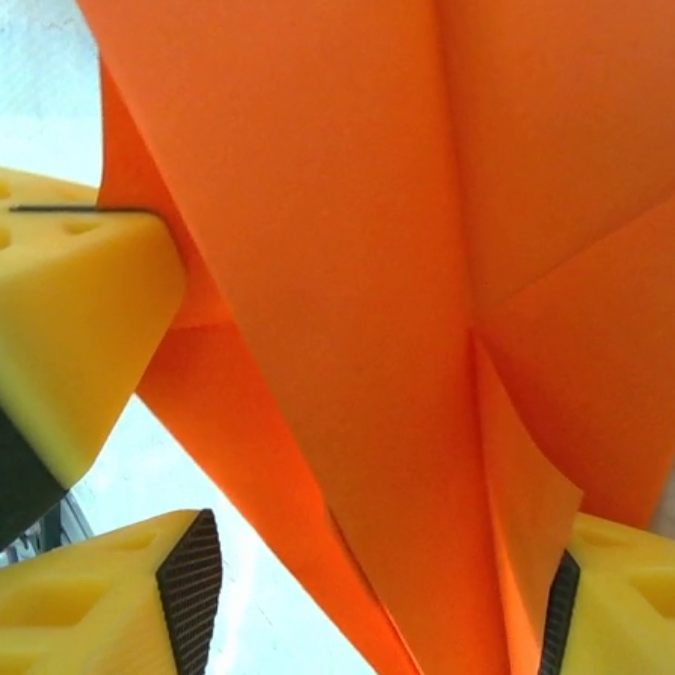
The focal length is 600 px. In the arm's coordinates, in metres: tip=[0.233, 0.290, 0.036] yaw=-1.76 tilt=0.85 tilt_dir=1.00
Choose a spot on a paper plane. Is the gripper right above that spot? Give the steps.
Paper plane: at (378, 222)
Going straight down, the gripper lands at: (370, 535)
Offset right in the picture ≈ -0.001 m
Offset up in the picture ≈ 0.049 m
Picture right, in the arm's axes = (cos(yaw), sin(yaw)) = (cos(-1.76), sin(-1.76)) = (-0.188, -0.982)
Picture up, in the arm's axes = (-sin(yaw), cos(yaw)) = (0.982, -0.188)
Move = offset right · picture right + offset up · picture up = -0.001 · (-0.188, -0.982) + 0.049 · (0.982, -0.188) = (0.048, -0.008) m
Target = tip + move = (0.233, 0.290) + (0.048, -0.008) = (0.281, 0.282) m
Distance to move = √(0.048² + (-0.008)²) = 0.049 m
Lined up (within 0.02 m)? 0.049 ≥ 0.02, so no
